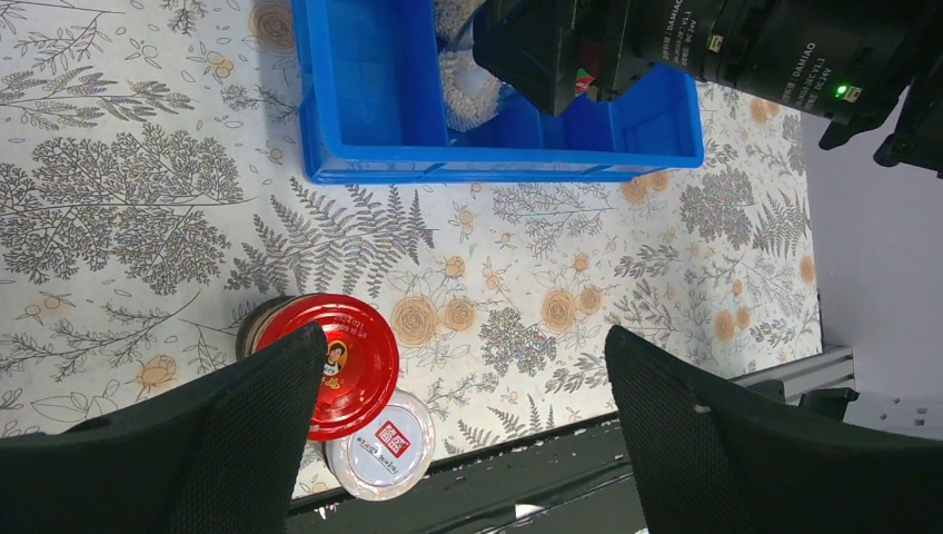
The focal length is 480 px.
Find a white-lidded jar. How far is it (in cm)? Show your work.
Location: (378, 461)
Edge pixels: (341, 483), (432, 419)
Apparent size = √((432 - 341)² + (483 - 419)²) = 111 px
Physical size ≈ 5.9 cm
Distance = focal length · physical size / apparent size = 480 · 5.9 / 111 = 25.5 cm
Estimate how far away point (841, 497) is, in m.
0.055
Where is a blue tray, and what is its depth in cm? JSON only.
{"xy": [375, 33], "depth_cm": 37.4}
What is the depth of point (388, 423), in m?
0.267
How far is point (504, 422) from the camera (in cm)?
41.7
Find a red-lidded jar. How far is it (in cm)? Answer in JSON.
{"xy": [361, 364], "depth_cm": 22.0}
